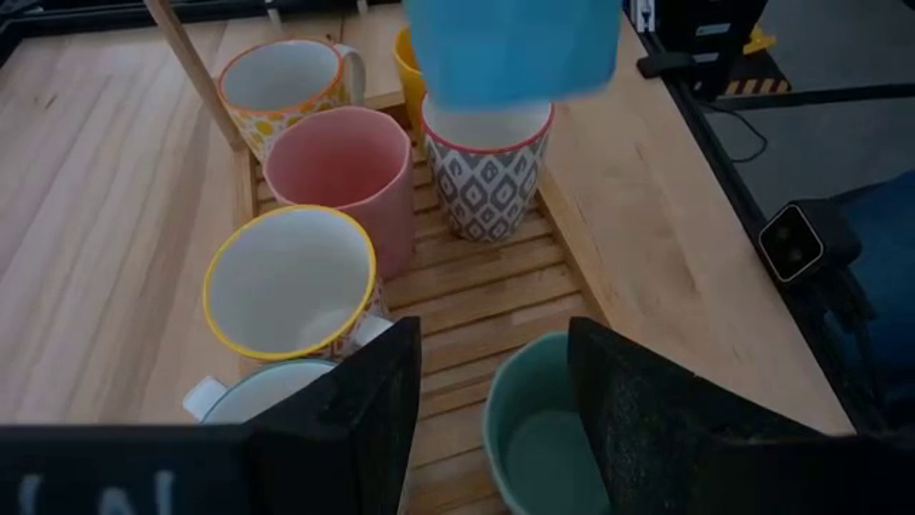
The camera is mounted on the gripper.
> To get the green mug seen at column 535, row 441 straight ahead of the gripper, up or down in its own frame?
down
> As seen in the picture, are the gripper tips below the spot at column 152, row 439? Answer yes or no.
no
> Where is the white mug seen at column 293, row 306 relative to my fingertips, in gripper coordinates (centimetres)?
left by 11.6 cm, down by 7.1 cm, forward by 16.8 cm
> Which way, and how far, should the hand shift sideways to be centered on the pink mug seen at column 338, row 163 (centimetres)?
left by 9.8 cm
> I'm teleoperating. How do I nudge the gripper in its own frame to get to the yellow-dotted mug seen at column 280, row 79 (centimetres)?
left by 14.4 cm, up by 6.6 cm, forward by 26.8 cm
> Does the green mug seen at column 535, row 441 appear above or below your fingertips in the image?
below
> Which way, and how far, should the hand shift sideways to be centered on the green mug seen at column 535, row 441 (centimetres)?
right by 3.3 cm
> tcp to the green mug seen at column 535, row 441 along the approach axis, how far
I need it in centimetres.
12.4 cm
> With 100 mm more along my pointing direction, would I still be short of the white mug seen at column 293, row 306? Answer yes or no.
yes
